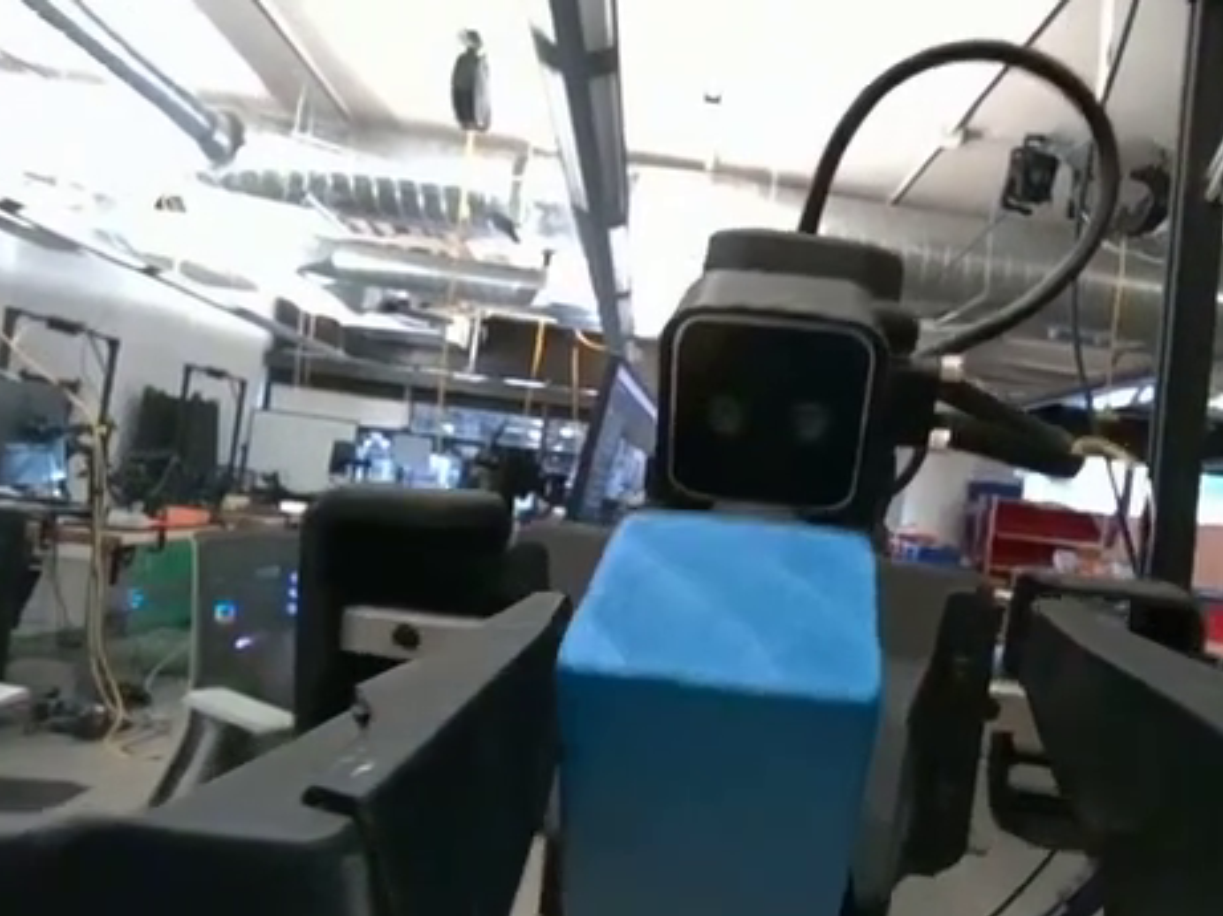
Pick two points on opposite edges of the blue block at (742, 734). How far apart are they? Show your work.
True span: about 3.0 cm
Edge pixels: (561, 734), (874, 734)
Span in pixels = 874 - 561 = 313 px
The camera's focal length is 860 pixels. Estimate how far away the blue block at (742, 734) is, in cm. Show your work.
Distance = focal length * true span / span in pixels = 860 * 3.0 / 313 = 8.2 cm
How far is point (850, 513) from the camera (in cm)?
19.7
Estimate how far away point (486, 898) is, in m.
0.08
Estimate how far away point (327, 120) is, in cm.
426.2
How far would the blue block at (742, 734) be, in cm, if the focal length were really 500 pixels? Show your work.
Distance = focal length * true span / span in pixels = 500 * 3.0 / 313 = 4.8 cm
